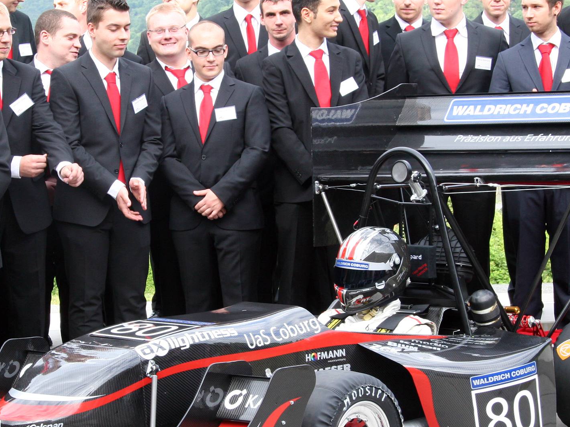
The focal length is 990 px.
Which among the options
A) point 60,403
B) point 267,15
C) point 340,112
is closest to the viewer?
point 60,403

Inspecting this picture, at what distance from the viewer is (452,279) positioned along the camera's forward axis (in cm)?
546

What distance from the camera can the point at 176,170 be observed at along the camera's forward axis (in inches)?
279

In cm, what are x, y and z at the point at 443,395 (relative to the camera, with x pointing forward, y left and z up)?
(491, -78, -90)

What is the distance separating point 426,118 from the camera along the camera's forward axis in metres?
6.19

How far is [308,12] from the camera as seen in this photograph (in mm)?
7284

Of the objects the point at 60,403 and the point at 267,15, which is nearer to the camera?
the point at 60,403

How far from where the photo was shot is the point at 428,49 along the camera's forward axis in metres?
7.79

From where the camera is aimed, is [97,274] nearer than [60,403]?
No

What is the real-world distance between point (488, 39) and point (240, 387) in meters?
4.60

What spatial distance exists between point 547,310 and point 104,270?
4.17 metres

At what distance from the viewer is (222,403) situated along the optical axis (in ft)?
13.8

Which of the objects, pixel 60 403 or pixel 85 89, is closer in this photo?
pixel 60 403

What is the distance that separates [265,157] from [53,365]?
3153 mm

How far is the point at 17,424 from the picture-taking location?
4125 mm

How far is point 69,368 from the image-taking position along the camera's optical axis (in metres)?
4.27

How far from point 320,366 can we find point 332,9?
3321 millimetres

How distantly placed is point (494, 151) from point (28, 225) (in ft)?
10.1

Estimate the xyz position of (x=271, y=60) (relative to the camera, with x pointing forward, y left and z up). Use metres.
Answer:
(7.33, 0.10, 1.14)

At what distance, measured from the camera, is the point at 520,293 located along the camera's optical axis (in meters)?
7.69

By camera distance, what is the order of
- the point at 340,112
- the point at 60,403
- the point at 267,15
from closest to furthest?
the point at 60,403 → the point at 340,112 → the point at 267,15

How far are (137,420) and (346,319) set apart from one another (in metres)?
1.53

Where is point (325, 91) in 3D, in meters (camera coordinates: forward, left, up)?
(7.30, -0.30, 0.90)
